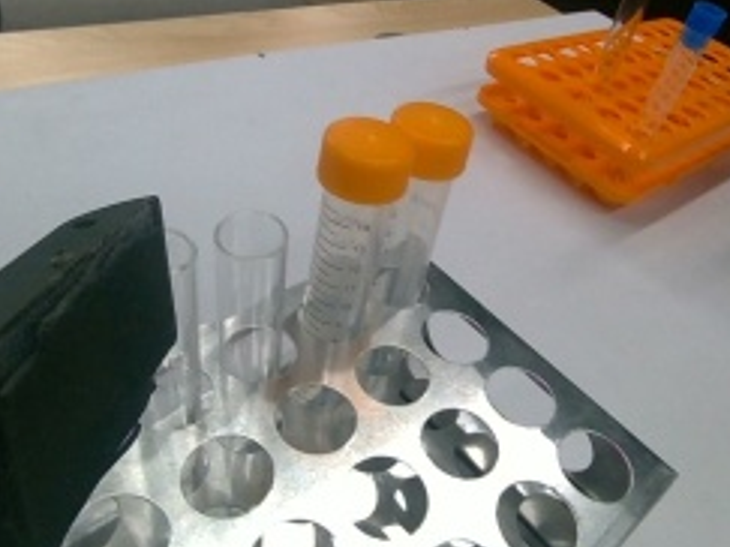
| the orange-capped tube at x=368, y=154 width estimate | 0.018 m. |
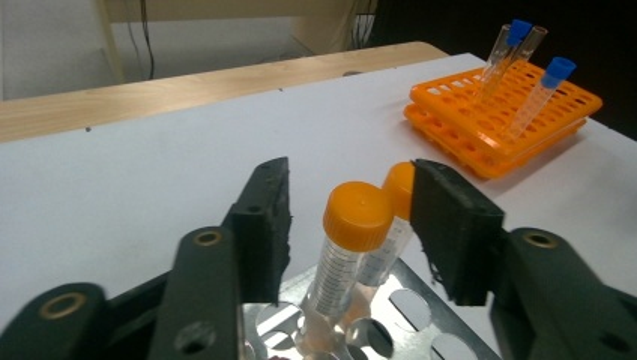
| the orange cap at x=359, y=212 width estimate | 0.019 m. |
